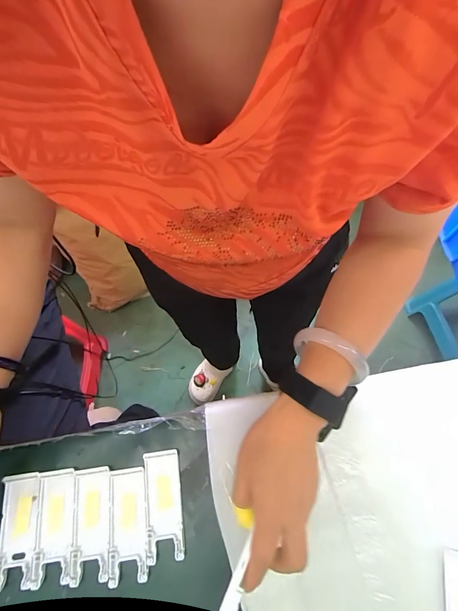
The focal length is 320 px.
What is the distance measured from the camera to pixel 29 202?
0.323m

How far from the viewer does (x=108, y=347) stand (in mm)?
1168

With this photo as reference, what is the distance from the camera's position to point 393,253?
0.961 feet

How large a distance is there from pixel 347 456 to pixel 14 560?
377mm

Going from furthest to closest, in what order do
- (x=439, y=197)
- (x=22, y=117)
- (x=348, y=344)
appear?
(x=348, y=344), (x=439, y=197), (x=22, y=117)

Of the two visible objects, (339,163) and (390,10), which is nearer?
(390,10)

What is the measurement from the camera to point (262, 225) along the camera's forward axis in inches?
10.29

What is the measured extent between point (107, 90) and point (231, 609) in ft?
1.258

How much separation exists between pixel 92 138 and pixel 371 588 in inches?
18.63

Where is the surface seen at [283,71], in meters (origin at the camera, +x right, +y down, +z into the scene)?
(0.027, -0.115, 0.159)

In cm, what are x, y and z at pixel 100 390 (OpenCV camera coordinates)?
(-42.6, 28.1, 107.3)

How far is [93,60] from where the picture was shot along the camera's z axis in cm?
16.7

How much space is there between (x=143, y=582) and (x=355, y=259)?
0.390 meters

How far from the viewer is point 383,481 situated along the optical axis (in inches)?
14.45

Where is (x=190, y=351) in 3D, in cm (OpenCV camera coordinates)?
(-14.0, 17.1, 119.3)

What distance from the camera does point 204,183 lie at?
23.1 centimetres

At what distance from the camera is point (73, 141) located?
21.0 centimetres

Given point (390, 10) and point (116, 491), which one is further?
point (116, 491)

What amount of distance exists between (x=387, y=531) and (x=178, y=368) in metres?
0.902

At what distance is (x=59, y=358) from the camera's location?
2.148 ft

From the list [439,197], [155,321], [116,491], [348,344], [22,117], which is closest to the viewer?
[22,117]

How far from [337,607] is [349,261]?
1.124 ft

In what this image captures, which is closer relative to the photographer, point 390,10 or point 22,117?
point 390,10
